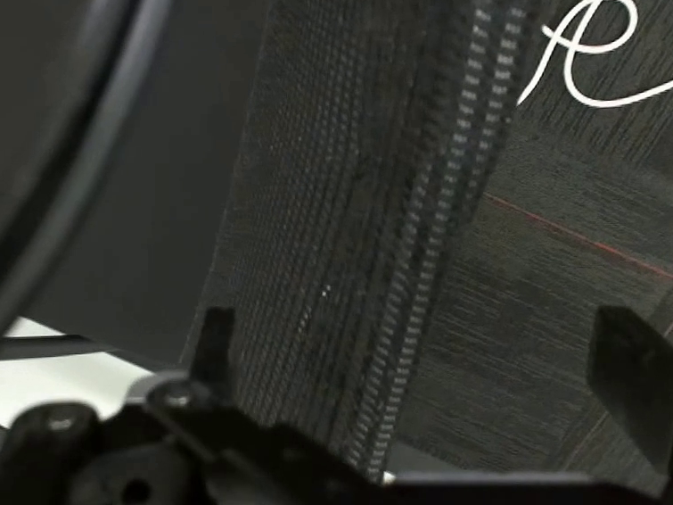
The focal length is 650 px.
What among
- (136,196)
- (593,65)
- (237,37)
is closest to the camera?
(237,37)

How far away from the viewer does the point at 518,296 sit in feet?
3.977

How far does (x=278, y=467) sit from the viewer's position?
0.293 ft

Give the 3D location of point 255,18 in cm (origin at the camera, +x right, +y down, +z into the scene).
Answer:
(-7.3, -21.0, 58.6)

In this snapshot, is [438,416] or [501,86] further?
[438,416]

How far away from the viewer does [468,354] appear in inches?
49.90

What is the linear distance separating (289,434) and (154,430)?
0.027 metres

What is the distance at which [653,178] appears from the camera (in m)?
1.106

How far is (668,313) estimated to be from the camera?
3.944ft

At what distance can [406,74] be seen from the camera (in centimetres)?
15.3

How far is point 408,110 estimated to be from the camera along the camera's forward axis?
151 mm

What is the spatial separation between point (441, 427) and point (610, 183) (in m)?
0.569

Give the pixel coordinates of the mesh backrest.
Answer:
(328, 185)

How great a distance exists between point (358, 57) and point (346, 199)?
0.040 metres

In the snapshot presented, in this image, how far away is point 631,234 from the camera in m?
1.149

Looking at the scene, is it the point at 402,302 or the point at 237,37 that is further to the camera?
the point at 237,37

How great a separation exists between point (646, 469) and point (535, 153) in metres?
0.700

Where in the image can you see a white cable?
[644, 95]

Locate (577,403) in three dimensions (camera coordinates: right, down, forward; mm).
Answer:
(459, 291, 1293)
